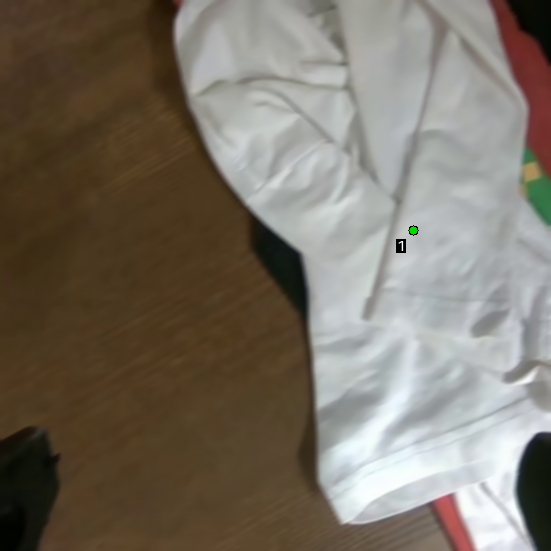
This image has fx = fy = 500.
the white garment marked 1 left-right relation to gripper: right
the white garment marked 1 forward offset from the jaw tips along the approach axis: 0.178 metres
